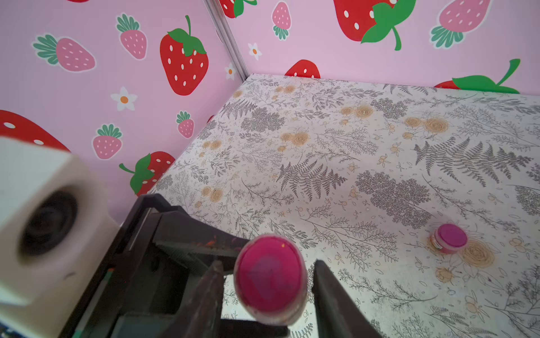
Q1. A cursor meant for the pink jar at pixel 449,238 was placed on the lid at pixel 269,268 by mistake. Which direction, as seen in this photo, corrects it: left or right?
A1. Right

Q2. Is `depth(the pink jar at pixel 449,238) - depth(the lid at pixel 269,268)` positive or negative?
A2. Positive

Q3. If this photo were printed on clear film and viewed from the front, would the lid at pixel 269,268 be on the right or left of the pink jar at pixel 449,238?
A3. Left

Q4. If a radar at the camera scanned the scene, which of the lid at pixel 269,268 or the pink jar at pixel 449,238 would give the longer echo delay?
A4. The pink jar

